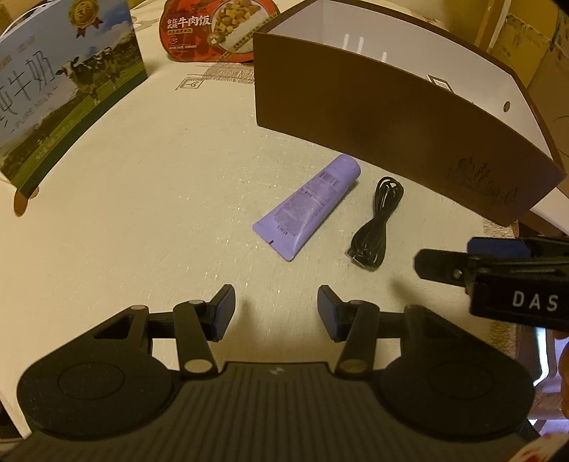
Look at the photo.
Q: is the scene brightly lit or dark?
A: brightly lit
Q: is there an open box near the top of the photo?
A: yes, there's an open box at the top right.
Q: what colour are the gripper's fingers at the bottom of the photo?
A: black
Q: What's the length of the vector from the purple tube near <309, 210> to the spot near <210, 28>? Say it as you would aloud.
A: thirty-five centimetres
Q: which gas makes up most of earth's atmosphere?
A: nitrogen
